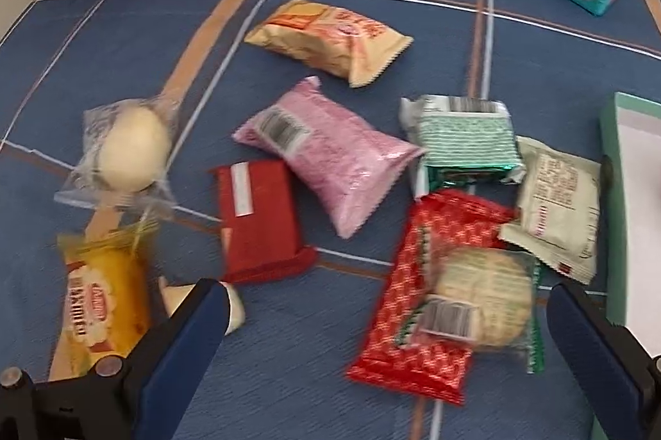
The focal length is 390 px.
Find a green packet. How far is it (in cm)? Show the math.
Pixel: (467, 136)
Edges: (455, 96), (468, 184)
Size in the image = sqrt((468 - 455)**2 + (184 - 96)**2) = 89 px
True size ~ 5.5 cm
Depth = focal length * true size / size in the image = 390 * 5.5 / 89 = 24.1 cm
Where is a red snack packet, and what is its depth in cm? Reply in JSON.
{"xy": [431, 370], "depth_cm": 17.6}
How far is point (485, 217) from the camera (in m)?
0.224
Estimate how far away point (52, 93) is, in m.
0.275
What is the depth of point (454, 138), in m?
0.225
